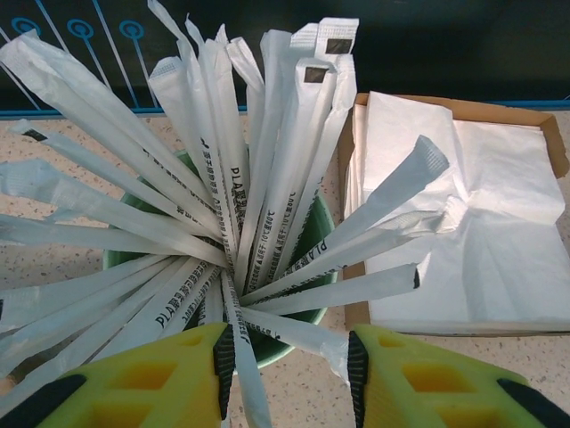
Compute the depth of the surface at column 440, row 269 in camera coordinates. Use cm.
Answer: around 28.5 cm
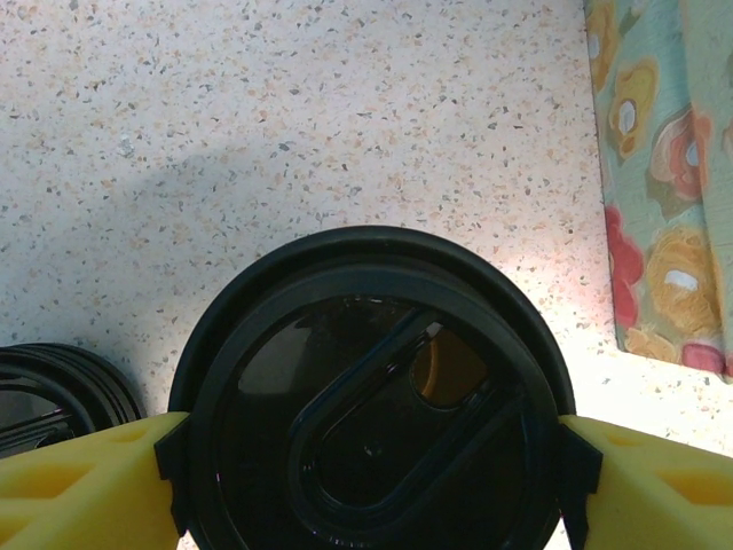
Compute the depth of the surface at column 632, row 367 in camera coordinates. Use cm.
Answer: around 20.7 cm
